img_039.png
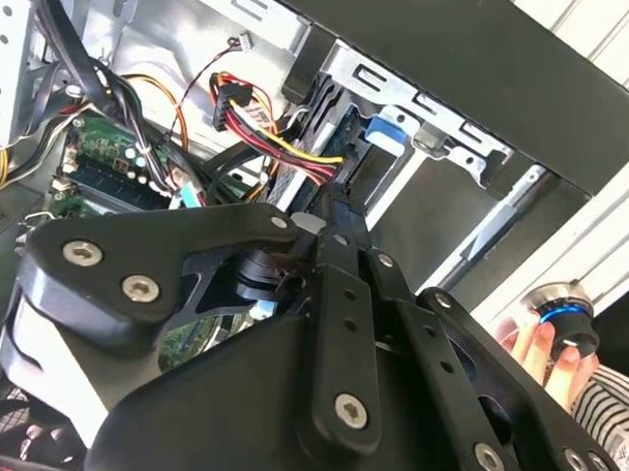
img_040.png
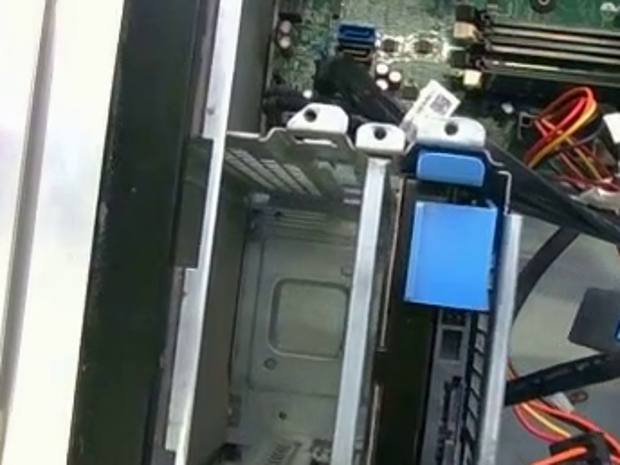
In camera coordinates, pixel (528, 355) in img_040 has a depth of 32.8 cm.
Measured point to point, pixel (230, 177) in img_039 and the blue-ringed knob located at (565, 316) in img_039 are 34.2 cm apart.
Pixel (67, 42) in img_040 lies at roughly 36.2 cm from the camera.
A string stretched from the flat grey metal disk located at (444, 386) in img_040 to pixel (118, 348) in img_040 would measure 8.1 cm.
